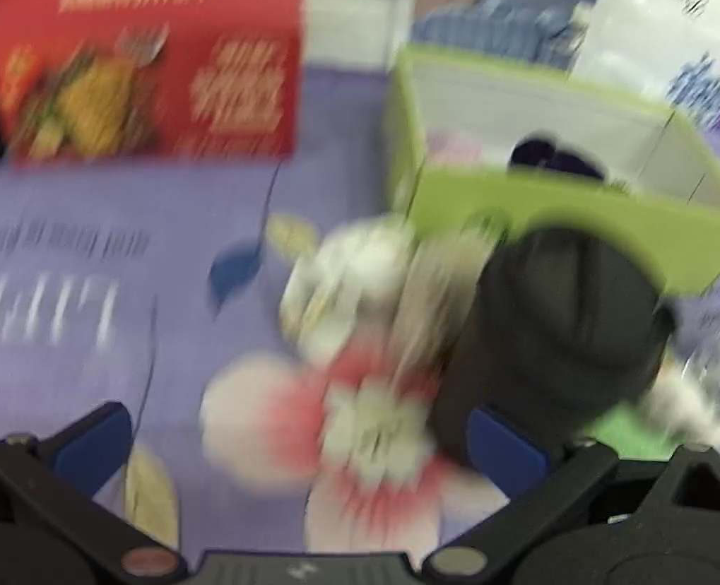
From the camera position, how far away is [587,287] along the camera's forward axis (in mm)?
187

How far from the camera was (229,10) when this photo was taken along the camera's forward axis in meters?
0.305

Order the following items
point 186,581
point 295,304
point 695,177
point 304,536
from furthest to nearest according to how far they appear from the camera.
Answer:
1. point 695,177
2. point 295,304
3. point 304,536
4. point 186,581

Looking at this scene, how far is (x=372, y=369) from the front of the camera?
0.944ft

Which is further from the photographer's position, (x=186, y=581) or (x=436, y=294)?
(x=436, y=294)

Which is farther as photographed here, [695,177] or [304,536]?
[695,177]

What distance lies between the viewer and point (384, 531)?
227 mm

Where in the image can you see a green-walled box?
[573, 212]

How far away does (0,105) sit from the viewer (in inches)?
12.02

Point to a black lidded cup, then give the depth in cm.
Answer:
(567,326), 17.1 cm

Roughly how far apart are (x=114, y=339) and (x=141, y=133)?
0.171 metres

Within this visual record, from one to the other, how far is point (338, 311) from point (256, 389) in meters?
0.064

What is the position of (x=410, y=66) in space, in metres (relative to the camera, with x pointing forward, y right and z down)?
(0.392, 0.043, -0.180)

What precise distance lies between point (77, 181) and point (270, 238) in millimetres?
158

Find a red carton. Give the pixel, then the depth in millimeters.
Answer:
[150,58], 312 millimeters

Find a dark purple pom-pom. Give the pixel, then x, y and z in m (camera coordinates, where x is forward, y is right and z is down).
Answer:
(555, 157), at (0.384, 0.155, -0.104)

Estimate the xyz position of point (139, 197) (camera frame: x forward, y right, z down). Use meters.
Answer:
(0.343, -0.154, -0.067)

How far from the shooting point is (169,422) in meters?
0.243

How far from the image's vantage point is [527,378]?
0.599 feet

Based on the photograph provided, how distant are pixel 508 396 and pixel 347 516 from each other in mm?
95

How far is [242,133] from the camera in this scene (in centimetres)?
37.1
